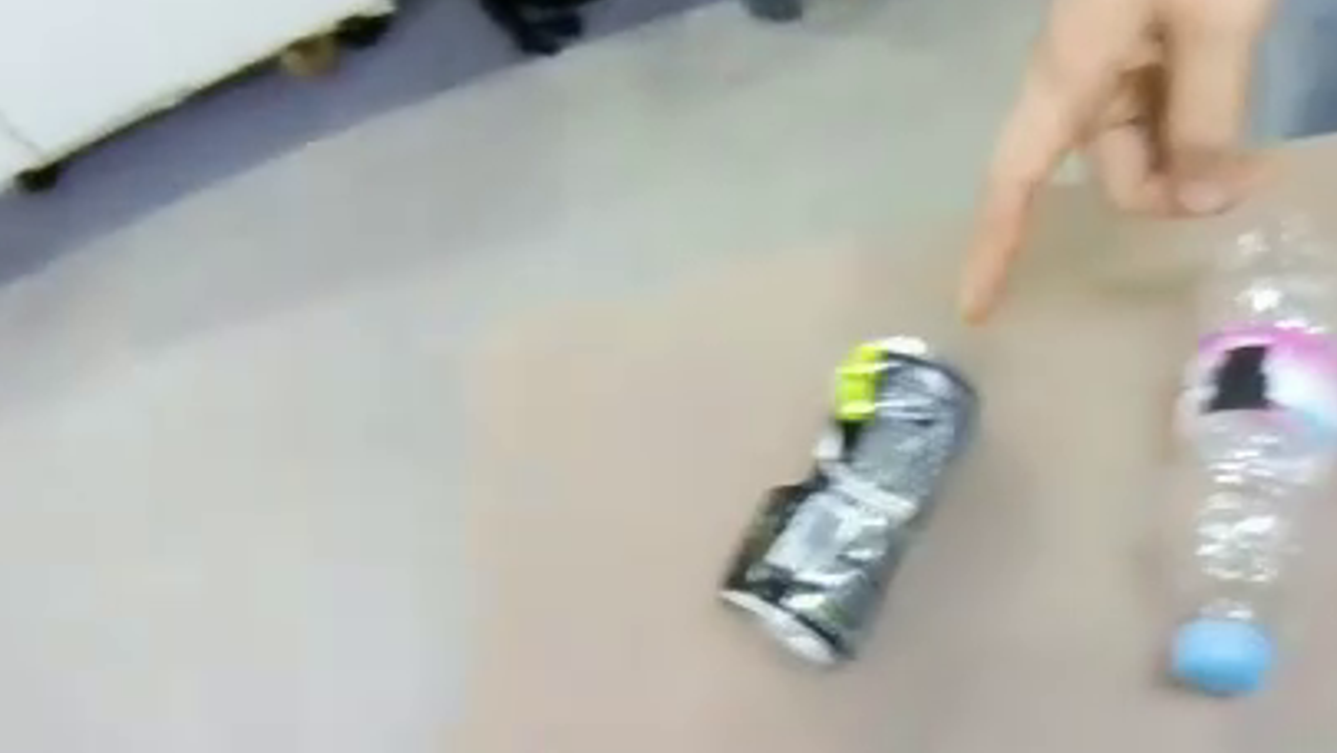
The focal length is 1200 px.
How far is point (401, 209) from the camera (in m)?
1.699
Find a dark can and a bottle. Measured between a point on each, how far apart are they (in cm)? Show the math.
Dark can: at (853, 503), depth ≈ 40.5 cm
Bottle: at (1256, 454), depth ≈ 37.9 cm
Gap in the image plane ≈ 13.3 cm
Depth gap = 40.5 − 37.9 = 2.6 cm
Straight-line distance = √(gap in the image plane² + depth gap²) = √(13.3² + 2.6²) = 13.6 cm
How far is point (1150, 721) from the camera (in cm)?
40.4
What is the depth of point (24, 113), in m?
1.741
